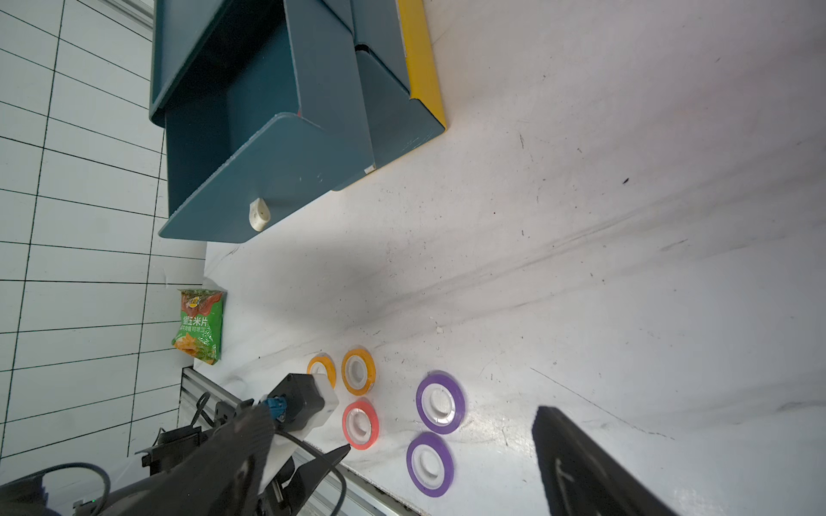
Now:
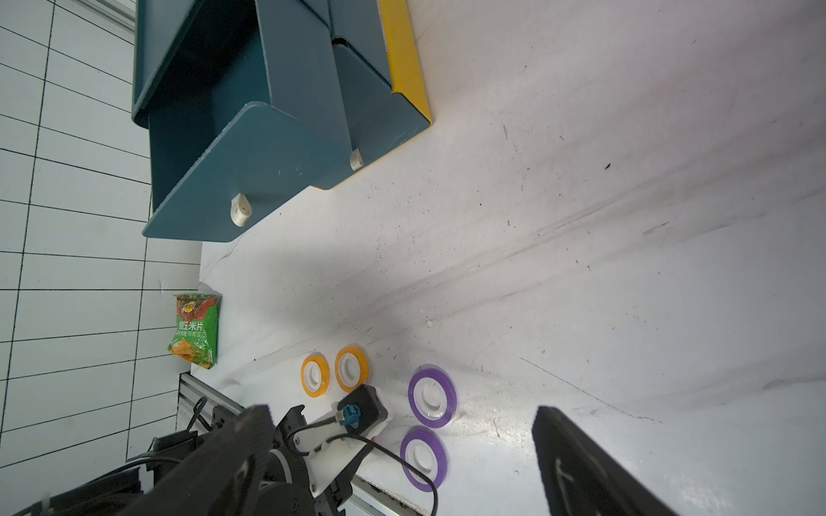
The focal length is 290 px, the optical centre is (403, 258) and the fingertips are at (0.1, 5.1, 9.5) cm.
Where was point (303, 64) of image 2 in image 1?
[329, 72]
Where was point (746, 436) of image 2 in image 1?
[757, 456]
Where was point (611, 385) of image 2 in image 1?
[623, 399]
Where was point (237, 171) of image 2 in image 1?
[260, 177]
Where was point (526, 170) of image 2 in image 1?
[542, 181]
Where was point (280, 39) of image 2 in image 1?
[310, 48]
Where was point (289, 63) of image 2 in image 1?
[317, 72]
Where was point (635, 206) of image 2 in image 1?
[653, 222]
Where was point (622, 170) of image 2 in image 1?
[641, 185]
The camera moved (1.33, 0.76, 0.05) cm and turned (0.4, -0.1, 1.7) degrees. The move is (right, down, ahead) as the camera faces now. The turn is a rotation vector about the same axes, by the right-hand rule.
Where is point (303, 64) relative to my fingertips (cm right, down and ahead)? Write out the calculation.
Same point in image 1: (329, 72)
Lens distortion: small, but non-square pixels can throw off triangulation
Depth ≈ 17.2 cm
Right of the camera ≈ -6.0 cm
Down from the camera ≈ -10.8 cm
Offset = (right, down, depth) - fingertips = (-6.0, -10.8, 17.2) - (0.1, 5.1, 9.5) = (-6.1, -15.9, 7.7) cm
Is that point where the fingertips would close? no
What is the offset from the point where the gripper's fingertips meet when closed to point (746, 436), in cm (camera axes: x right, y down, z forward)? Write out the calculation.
Same point in image 1: (757, 456)
Lens distortion: small
With the camera's turn undone = (757, 456) rotated by (-0.4, 0.1, -1.7) degrees = (766, 449)
Shift in x = 766 - 746 = 20 px
Pixels from centre = 766 - 403 = 363 px
Depth = (focal length × move right - pixels from centre × move ahead) / shift = (290 × 1.33 - 363 × 0.05) / 20 = (385.7 - 18.15) / 20 = 367.55 / 20 = 18.4 cm
Right of the camera ≈ 21.9 cm
Down from the camera ≈ 10.6 cm
Offset = (right, down, depth) - fingertips = (21.9, 10.6, 18.4) - (0.1, 5.1, 9.5) = (21.8, 5.5, 8.9) cm
Is that point where the fingertips would close? no
